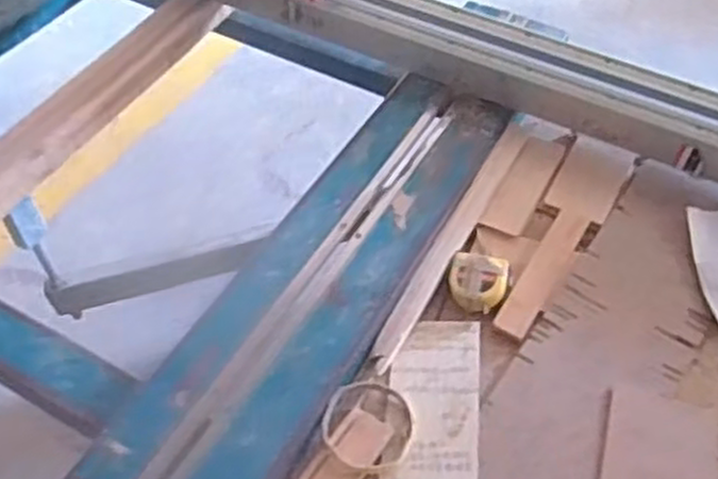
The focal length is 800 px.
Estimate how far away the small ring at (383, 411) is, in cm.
67.7
